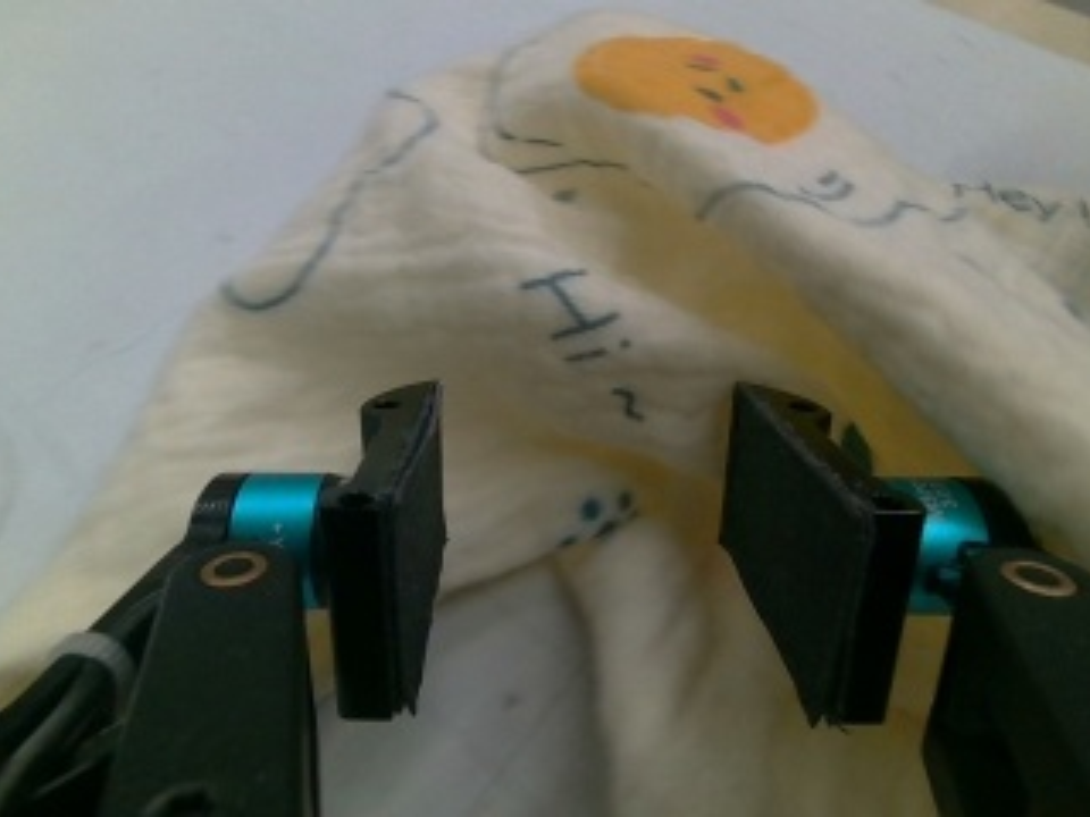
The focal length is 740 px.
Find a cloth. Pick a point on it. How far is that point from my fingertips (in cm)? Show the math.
Where the fingertips would meet: at (577, 457), depth ≈ 11.4 cm
Cloth: at (608, 233), depth ≈ 11.4 cm
Ahead = object depth - fingertip depth = 11.4 - 11.4 = 0.0 cm
Right of the fingertips ≈ 0.5 cm
Down from the fingertips ≈ -3.4 cm
Straight-line distance = √(ahead² + right² + down²) = √(0.0² + 0.5² + (-3.4)²) = 3.4 cm
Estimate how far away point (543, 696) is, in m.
0.115
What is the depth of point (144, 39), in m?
0.217
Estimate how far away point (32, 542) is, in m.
0.123
